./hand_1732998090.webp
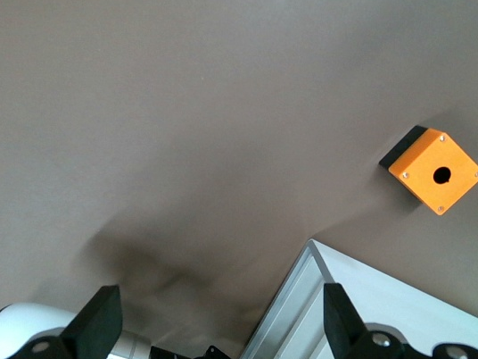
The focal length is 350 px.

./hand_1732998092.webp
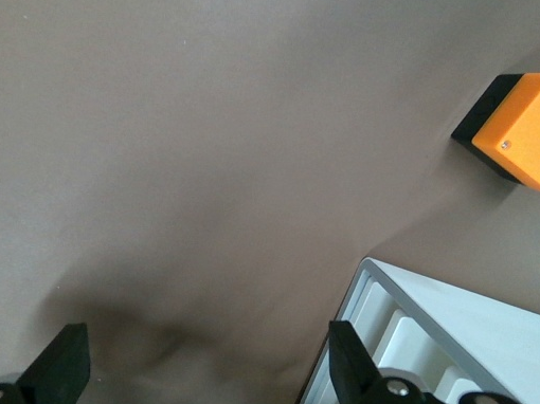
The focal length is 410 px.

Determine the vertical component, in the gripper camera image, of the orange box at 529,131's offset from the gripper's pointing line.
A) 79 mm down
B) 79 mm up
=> B) 79 mm up
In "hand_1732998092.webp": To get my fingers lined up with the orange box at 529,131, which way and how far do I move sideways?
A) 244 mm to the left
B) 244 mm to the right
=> B) 244 mm to the right
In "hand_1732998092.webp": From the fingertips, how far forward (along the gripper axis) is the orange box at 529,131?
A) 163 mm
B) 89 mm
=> A) 163 mm
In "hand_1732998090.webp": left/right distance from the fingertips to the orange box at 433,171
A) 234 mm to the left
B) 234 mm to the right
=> B) 234 mm to the right
